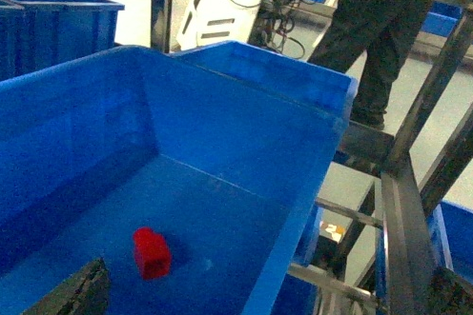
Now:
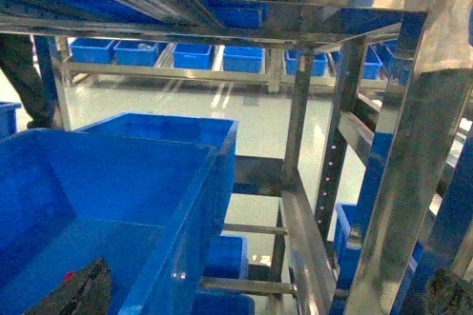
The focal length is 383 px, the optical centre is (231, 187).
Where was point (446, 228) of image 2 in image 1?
out of view
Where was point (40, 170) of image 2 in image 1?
[132, 95]
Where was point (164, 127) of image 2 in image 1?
[270, 68]
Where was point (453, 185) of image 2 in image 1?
out of view
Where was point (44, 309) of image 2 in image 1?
on the gripper
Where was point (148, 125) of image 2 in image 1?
[253, 60]
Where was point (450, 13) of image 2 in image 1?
out of view
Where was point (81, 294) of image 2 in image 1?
on the gripper
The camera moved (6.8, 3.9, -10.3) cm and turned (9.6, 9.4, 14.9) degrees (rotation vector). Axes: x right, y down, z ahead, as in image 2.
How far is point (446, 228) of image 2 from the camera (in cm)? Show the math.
In image 1: out of view, so can't triangulate
Depth by eye: about 32.1 cm
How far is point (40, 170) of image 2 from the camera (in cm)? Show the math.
In image 1: (132, 95)
Lens distortion: small
Without the rotation = (132, 95) rotated by (-9.6, -9.4, -14.9) degrees = (51, 194)
Shift in y = 194 - 170 = 24 px
Pixels from centre = 194 - 187 = 7 px
Depth = (focal length * move down - pixels from centre * move ahead) / shift = (383 * 3.9 - 7 * (-10.3)) / 24 = (1493.7 - (-72.1)) / 24 = 1565.8 / 24 = 65.2 cm
